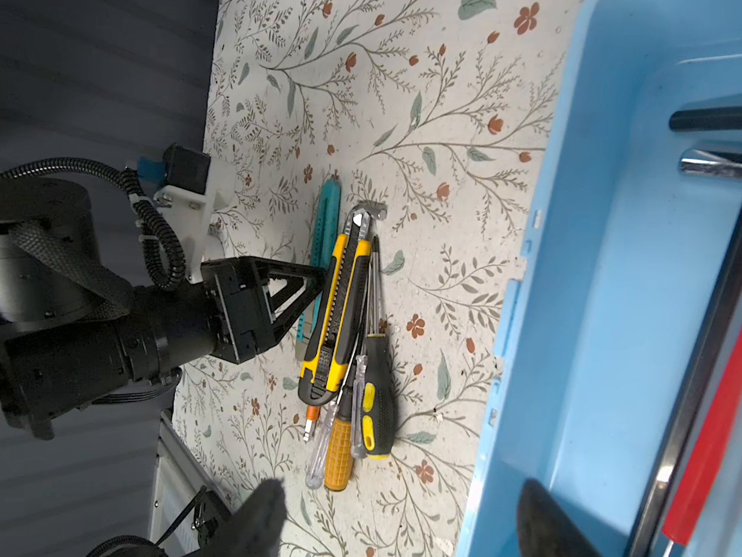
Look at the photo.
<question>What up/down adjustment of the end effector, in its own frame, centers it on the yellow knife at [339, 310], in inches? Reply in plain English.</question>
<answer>The TCP, moving up or down in gripper coordinates to center on the yellow knife at [339, 310], needs to go 3.4 in down.</answer>
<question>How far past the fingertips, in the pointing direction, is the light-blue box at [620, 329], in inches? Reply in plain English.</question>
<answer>The forward offset of the light-blue box at [620, 329] from the gripper's fingertips along the gripper's pointing direction is 4.1 in.</answer>
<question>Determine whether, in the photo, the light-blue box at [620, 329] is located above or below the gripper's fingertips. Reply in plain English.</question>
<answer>In the photo, the light-blue box at [620, 329] is above the gripper's fingertips.</answer>
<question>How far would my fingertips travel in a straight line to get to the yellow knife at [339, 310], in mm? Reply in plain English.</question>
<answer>The distance from the fingertips to the yellow knife at [339, 310] is 246 mm.</answer>
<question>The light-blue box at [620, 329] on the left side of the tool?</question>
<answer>nope</answer>
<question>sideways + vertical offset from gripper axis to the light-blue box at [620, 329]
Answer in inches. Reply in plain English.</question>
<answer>To line the gripper up with the light-blue box at [620, 329] in its own frame, it should move 4.4 in right and 1.0 in down.</answer>
